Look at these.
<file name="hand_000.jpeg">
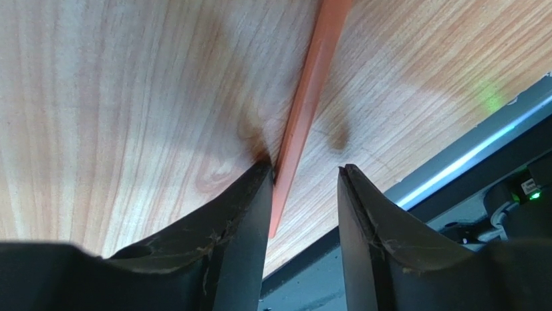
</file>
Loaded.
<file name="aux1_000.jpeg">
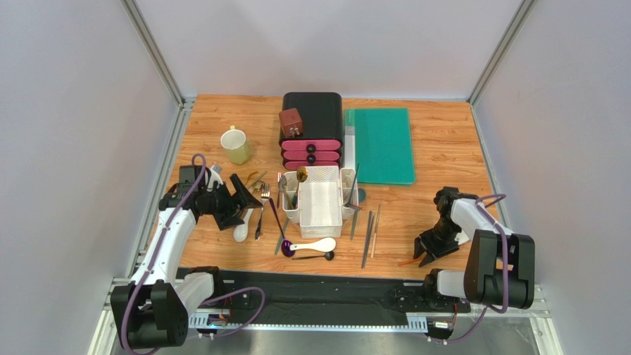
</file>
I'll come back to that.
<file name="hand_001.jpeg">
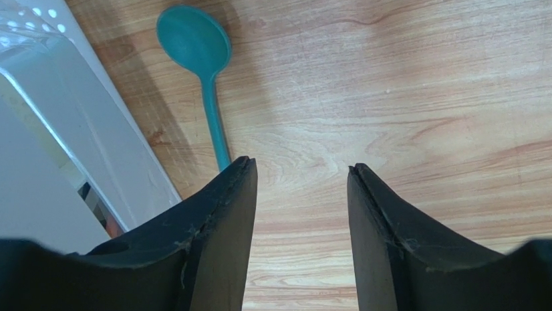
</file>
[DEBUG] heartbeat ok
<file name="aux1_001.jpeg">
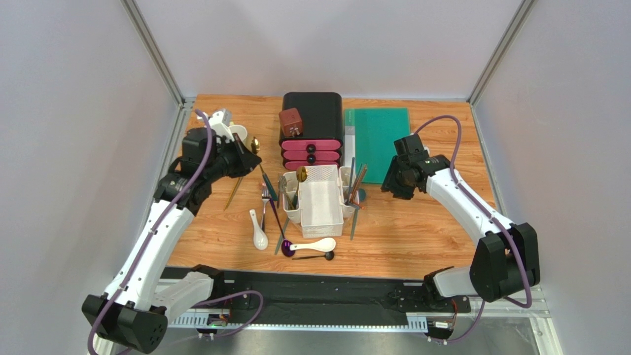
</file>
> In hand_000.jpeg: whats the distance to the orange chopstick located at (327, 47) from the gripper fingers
6.0 cm
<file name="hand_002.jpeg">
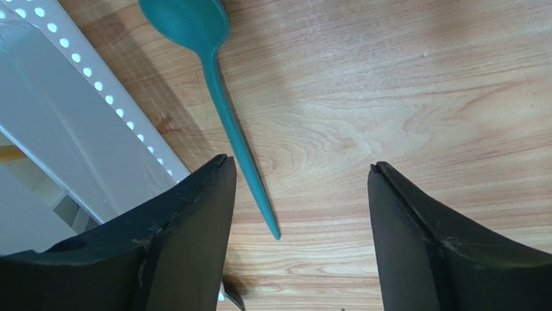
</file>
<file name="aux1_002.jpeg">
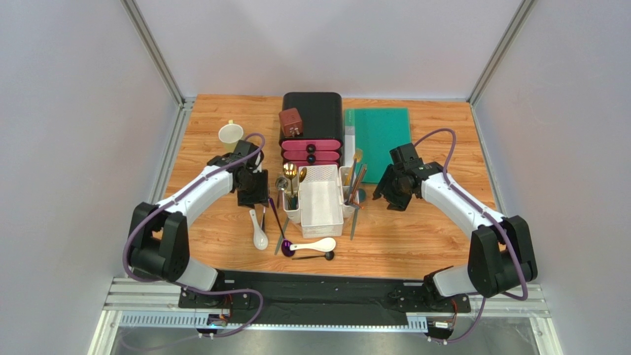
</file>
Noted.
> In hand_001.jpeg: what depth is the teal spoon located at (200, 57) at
24.2 cm
